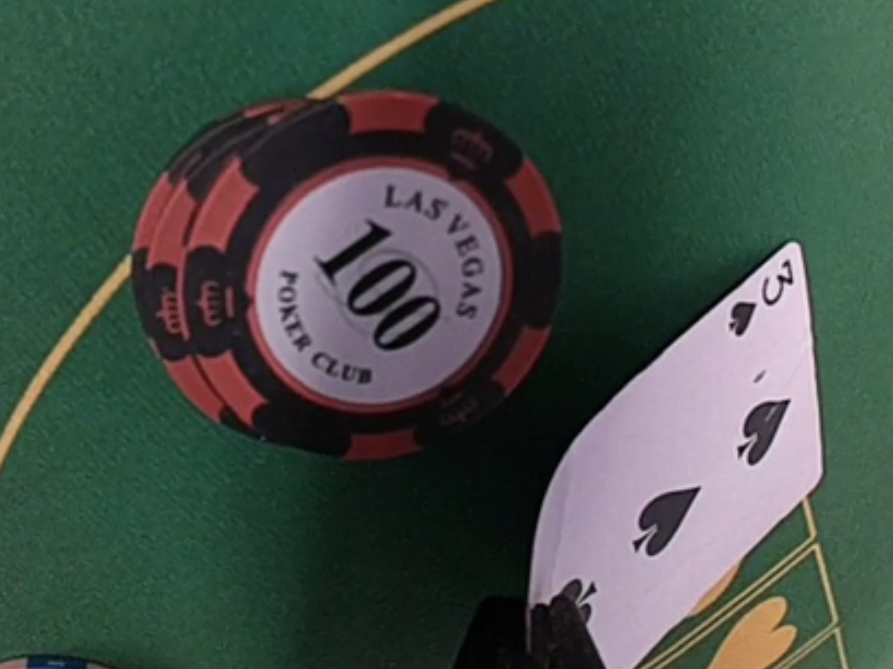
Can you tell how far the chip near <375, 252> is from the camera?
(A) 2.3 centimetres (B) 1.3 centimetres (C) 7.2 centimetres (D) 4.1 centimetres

C

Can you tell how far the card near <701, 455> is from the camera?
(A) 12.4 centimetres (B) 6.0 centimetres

A

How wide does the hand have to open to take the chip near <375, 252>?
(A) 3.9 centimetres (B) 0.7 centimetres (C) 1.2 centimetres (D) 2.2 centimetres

A

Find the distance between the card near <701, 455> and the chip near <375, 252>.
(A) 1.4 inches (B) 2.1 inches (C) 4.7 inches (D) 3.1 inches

D

